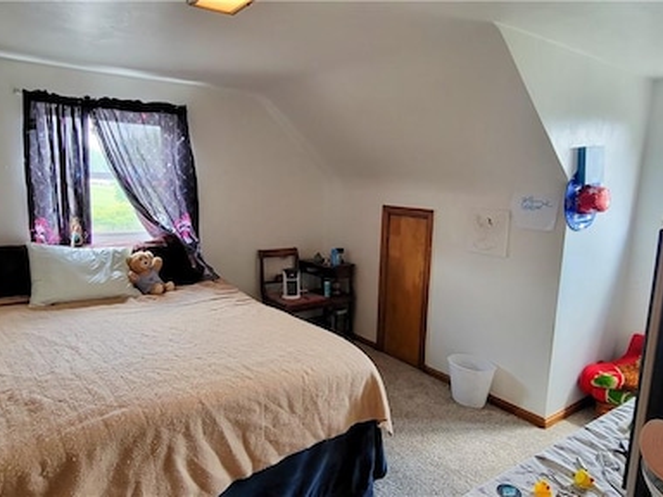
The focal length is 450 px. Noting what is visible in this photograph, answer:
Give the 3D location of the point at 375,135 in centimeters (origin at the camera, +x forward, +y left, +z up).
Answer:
(318, -31, 80)

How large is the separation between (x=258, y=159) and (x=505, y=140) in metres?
2.03

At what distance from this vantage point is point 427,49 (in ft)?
7.42

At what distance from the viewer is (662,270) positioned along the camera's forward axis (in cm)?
72

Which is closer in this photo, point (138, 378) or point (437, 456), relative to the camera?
point (138, 378)

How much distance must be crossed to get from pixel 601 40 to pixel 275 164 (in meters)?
2.49

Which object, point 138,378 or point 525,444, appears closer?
point 138,378

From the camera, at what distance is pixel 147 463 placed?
4.81 feet

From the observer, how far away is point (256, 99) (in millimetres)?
3692

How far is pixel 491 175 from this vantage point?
2.78 metres

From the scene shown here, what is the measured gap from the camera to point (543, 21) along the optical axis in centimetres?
190

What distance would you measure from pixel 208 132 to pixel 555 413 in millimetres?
3105

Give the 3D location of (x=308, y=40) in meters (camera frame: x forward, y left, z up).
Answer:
(2.26, 0.12, 1.04)

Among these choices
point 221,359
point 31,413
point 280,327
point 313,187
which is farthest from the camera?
point 313,187

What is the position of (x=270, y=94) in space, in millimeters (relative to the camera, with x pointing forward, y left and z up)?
(3543, 480, 1215)

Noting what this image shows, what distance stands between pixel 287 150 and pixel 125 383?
2637 mm

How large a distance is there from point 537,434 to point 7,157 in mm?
3638

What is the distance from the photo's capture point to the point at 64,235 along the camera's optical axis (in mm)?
2989

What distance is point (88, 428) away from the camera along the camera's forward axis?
4.68 feet

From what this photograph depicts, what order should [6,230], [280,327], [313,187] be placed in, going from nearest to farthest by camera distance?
[280,327] < [6,230] < [313,187]

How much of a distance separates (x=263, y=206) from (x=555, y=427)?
2.67 m

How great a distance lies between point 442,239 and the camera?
3216 millimetres
